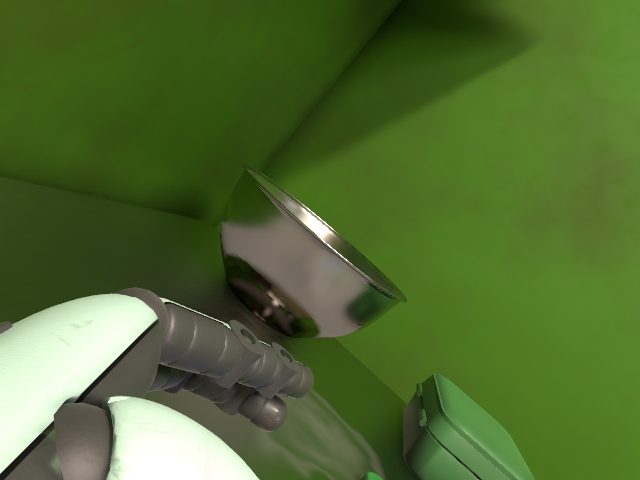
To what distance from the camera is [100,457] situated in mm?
70

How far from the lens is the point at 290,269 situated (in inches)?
22.62

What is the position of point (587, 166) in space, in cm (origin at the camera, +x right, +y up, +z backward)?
(41.1, 11.3, -85.5)

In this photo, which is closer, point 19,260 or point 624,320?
point 19,260

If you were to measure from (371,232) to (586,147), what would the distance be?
35.5 cm

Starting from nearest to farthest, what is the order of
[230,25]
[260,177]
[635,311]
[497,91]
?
1. [230,25]
2. [260,177]
3. [635,311]
4. [497,91]

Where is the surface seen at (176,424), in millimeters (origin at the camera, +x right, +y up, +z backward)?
(-20, -26, -77)

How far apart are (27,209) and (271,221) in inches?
8.90

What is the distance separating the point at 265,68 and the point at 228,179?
0.21m

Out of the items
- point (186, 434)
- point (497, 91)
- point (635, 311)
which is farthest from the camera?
point (497, 91)

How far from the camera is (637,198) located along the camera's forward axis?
33.01 inches

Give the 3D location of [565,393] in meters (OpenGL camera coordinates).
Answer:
(0.372, -0.233, -0.844)

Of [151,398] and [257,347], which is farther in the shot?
[151,398]

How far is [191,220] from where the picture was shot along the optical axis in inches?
32.28

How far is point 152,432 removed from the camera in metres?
0.07

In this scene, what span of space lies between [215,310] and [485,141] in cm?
54.1

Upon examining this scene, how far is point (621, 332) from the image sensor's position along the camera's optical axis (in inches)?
32.80

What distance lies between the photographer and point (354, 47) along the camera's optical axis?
35.63 inches

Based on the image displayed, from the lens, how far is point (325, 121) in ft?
3.09

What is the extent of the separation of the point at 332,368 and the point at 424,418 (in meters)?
0.14

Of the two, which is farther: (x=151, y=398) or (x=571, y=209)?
(x=571, y=209)

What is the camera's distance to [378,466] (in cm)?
52.1

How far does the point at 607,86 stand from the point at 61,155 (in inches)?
30.58
